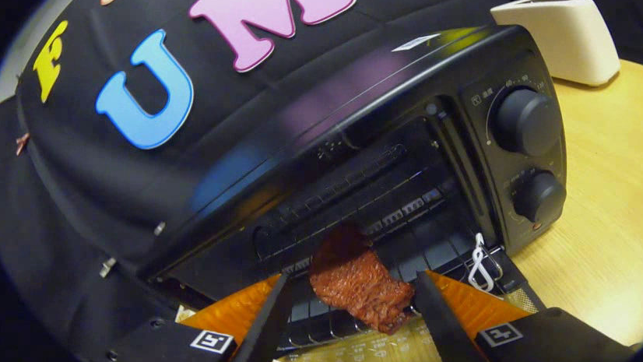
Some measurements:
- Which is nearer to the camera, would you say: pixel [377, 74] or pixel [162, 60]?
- Pixel [377, 74], I think.
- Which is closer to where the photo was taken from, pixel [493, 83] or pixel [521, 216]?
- Pixel [493, 83].
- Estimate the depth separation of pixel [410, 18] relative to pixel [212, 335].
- Looks like 42.2cm.
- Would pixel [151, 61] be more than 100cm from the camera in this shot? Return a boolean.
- False
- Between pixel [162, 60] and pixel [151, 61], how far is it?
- Close to 3.9cm.
